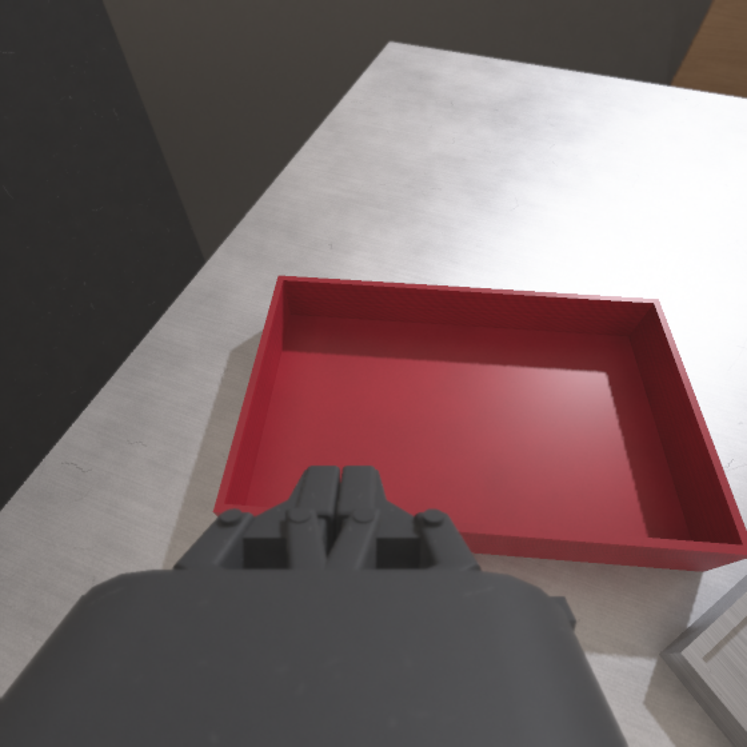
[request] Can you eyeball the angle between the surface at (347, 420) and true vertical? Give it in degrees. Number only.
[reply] 90
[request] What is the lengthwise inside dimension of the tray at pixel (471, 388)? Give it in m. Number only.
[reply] 0.17
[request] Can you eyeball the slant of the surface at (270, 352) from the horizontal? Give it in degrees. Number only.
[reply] 88
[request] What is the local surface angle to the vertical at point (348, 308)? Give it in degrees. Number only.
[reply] 0
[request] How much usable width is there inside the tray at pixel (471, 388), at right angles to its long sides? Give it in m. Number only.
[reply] 0.11
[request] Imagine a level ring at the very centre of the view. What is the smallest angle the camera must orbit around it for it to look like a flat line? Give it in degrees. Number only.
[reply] 56
